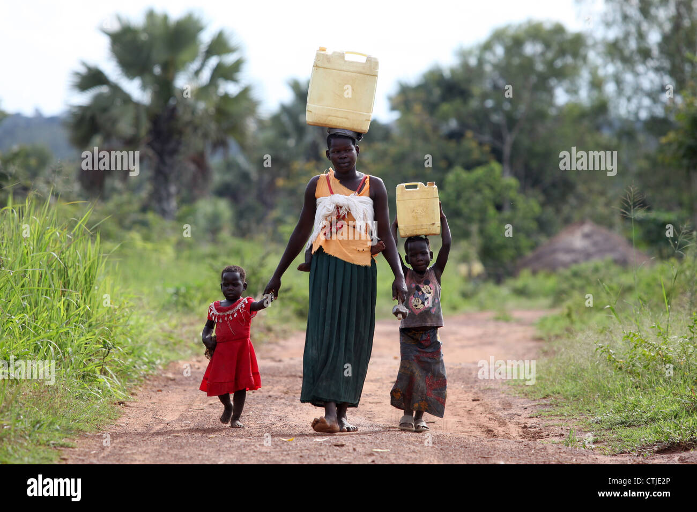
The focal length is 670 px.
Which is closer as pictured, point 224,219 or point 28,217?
point 28,217

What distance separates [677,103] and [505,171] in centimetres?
1098

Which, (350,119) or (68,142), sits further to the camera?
(68,142)

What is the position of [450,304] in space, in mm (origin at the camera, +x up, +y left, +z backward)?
(-1100, -2315, -15203)

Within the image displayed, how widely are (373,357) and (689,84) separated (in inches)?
376

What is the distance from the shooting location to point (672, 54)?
21.9m

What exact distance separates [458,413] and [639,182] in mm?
22566

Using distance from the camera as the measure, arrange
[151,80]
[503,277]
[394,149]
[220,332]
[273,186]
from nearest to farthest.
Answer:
1. [220,332]
2. [151,80]
3. [503,277]
4. [394,149]
5. [273,186]

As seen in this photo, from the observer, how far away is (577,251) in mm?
18828

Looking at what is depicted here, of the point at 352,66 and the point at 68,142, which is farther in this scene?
the point at 68,142

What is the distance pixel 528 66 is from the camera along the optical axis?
996 inches

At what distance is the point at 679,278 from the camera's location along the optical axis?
8008 mm

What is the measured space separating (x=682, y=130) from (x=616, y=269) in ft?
13.7

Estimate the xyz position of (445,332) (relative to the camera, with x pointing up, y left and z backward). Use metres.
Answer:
(-1.26, -1.60, -10.98)

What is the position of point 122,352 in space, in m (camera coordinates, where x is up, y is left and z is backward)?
(-0.82, 1.93, -5.69)

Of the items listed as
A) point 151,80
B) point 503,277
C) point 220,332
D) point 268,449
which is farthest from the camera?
point 503,277

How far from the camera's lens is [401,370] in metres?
4.68

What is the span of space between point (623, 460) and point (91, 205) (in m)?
4.72

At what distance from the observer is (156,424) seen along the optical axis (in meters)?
4.54

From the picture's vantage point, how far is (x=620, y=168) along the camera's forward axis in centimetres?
2591

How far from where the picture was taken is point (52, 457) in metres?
3.36

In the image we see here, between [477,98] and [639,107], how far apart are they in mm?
5811

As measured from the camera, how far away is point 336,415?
429 cm
